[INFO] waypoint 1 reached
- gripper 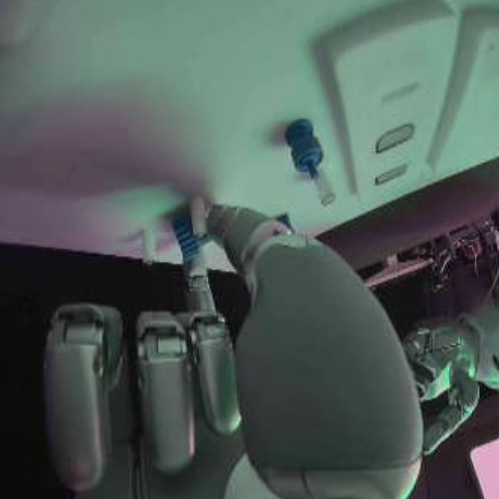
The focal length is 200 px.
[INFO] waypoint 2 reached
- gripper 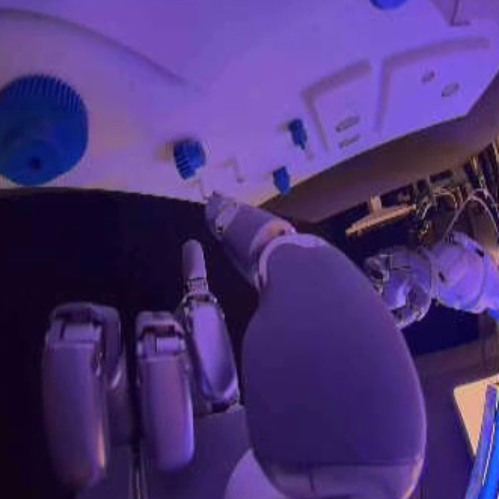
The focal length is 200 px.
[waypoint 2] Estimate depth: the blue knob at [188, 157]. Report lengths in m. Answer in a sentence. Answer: In camera coordinates, the blue knob at [188, 157] has a depth of 0.146 metres.
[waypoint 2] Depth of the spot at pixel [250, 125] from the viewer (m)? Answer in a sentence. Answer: The spot at pixel [250, 125] has a depth from the camera of 0.166 metres.
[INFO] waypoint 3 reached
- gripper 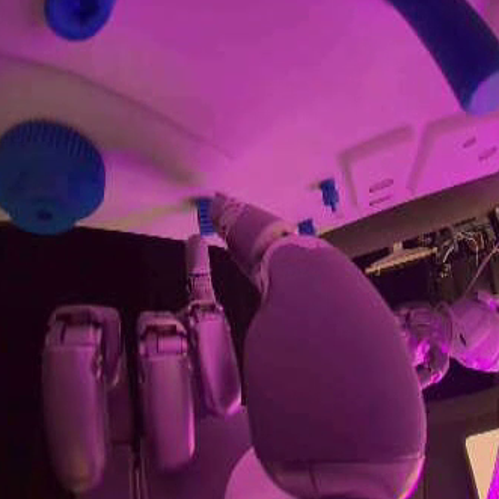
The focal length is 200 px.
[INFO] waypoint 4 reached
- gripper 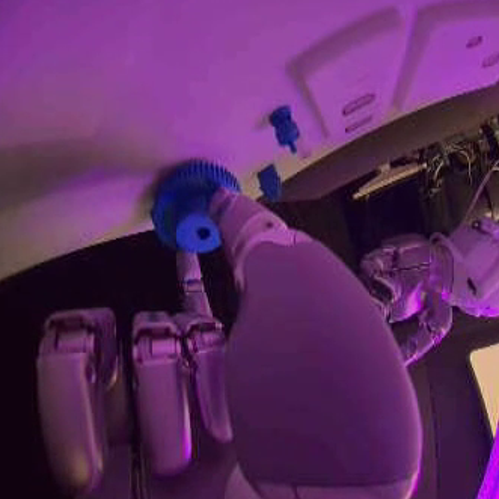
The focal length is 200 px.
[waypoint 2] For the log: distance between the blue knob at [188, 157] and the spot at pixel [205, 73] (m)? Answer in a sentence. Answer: The straight-line distance between the blue knob at [188, 157] and the spot at pixel [205, 73] is 0.054 metres.
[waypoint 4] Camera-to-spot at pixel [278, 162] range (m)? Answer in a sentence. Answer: The distance between the lens and the spot at pixel [278, 162] is 0.196 metres.
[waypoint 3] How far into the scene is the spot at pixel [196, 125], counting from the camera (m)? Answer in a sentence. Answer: The range from the camera to the spot at pixel [196, 125] is 0.092 metres.
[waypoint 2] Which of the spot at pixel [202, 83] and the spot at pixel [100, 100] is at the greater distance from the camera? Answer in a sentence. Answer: Given the spot at pixel [202, 83] and the spot at pixel [100, 100], the farther one from the lens is the spot at pixel [202, 83].
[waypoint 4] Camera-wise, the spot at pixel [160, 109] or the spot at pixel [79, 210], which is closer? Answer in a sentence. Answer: Between the spot at pixel [79, 210] and the spot at pixel [160, 109], the nearer to the camera turns out to be the spot at pixel [160, 109].
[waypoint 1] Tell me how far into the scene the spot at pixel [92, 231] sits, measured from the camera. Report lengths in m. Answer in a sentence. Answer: The photo places the spot at pixel [92, 231] at a depth of 0.109 metres.
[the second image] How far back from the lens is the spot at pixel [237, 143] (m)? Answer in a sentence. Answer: From where the picture was taken, the spot at pixel [237, 143] is about 0.185 metres away.
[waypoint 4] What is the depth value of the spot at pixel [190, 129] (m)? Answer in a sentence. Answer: In camera coordinates, the spot at pixel [190, 129] has a depth of 0.094 metres.
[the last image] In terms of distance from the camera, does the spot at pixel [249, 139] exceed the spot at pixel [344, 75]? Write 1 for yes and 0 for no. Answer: 1
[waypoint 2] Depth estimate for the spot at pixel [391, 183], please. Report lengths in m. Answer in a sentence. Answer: The depth of the spot at pixel [391, 183] is 0.473 metres.
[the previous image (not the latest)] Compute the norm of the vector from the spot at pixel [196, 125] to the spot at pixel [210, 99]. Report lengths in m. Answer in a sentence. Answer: The estimated distance from the spot at pixel [210, 99] to the spot at pixel [196, 125] is 0.015 metres.
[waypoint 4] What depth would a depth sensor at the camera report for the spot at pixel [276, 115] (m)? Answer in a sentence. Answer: The spot at pixel [276, 115] sits 0.111 metres from the camera.
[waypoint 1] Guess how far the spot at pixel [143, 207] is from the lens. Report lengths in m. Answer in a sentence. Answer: The spot at pixel [143, 207] is at a depth of 0.111 metres.
